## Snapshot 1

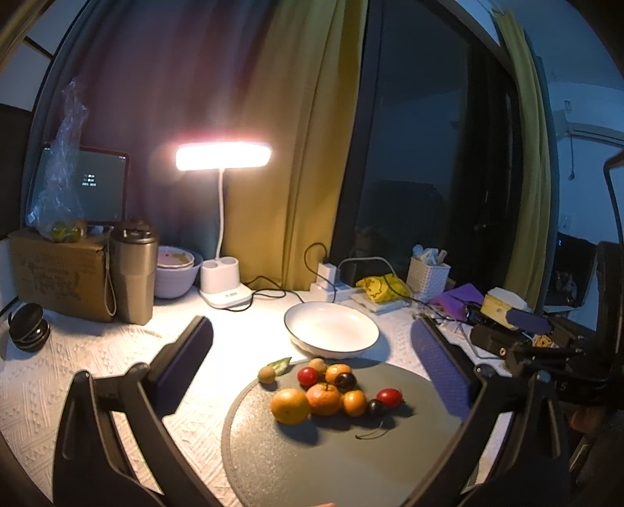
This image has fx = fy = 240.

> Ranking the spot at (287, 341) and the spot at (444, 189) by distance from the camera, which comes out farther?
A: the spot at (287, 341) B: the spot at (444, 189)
B
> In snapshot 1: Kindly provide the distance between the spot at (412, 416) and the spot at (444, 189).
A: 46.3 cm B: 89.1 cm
B
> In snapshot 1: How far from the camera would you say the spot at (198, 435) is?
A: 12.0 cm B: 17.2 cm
B
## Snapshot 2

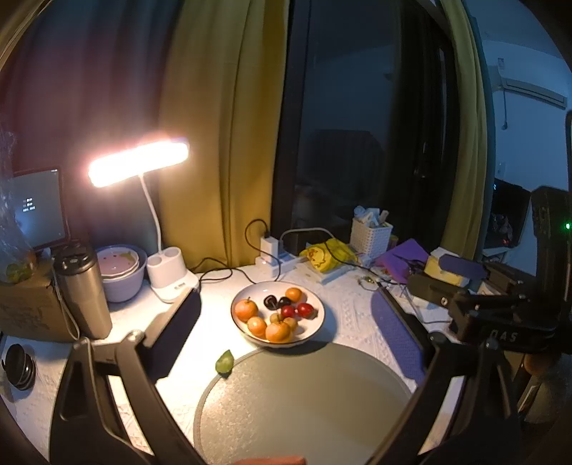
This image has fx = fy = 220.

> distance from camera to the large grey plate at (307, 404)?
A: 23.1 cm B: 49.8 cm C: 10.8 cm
A
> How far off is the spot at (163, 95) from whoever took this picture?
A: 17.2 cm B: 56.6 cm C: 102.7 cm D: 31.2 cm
D
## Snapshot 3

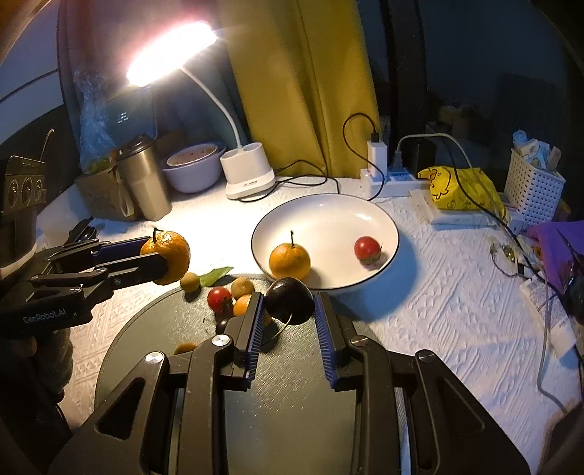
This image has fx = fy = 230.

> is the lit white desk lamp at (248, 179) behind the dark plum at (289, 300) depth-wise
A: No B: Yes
B
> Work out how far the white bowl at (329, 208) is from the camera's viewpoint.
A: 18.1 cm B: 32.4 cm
B
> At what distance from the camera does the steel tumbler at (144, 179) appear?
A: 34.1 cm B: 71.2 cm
A
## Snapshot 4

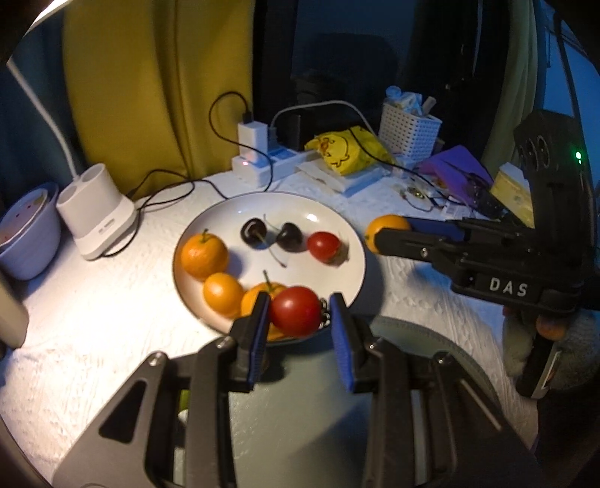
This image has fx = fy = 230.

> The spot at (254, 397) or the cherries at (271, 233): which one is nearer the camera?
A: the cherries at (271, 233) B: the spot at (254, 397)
B
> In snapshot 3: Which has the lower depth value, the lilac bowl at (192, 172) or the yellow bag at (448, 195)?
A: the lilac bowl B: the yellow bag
B
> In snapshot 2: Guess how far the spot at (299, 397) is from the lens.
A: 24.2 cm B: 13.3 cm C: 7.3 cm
A
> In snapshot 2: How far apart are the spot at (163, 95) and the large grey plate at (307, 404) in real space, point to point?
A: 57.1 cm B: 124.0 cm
A
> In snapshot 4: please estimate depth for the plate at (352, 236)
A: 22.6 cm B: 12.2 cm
A
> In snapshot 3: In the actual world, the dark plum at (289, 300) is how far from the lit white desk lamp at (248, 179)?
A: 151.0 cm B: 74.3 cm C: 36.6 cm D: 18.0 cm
C
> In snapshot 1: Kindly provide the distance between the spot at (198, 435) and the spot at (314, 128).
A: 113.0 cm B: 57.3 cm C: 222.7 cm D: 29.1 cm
B
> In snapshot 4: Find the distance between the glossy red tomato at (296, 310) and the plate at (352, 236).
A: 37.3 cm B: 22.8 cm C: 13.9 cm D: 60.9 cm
C
